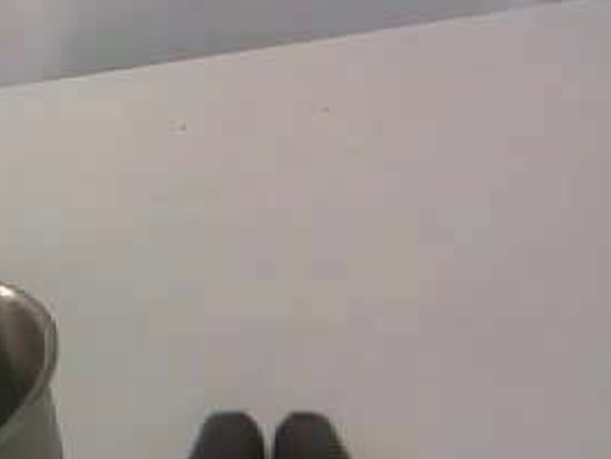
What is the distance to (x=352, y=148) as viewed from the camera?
62.0 cm

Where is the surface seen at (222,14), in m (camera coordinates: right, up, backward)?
(-0.063, 0.162, -0.828)

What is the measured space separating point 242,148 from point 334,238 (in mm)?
122

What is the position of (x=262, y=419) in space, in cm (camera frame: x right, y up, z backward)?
(-1.6, -7.3, -42.4)

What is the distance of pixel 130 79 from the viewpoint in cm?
75.4

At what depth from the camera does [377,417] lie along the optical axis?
0.418 meters

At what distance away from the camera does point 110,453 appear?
0.415 meters

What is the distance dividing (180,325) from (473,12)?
461 mm

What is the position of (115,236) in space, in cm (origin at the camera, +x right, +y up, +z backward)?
(-9.8, -0.3, -56.3)

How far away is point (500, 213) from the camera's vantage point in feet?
1.775

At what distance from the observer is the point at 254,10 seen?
82.9 centimetres

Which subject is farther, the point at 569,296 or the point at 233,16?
the point at 233,16

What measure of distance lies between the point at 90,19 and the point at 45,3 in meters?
0.035

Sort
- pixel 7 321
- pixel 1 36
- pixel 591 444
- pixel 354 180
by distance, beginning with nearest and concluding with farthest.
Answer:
pixel 7 321 < pixel 591 444 < pixel 354 180 < pixel 1 36

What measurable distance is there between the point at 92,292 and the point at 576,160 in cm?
25.6

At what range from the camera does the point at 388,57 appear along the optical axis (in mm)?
733

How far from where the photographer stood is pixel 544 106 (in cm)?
64.1

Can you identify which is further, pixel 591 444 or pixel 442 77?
pixel 442 77

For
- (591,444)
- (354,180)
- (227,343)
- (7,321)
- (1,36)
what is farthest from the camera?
(1,36)

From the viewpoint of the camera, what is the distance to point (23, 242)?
1.858 feet

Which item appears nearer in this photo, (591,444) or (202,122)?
(591,444)

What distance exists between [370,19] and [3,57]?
0.280 meters

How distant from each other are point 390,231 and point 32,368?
0.291 metres
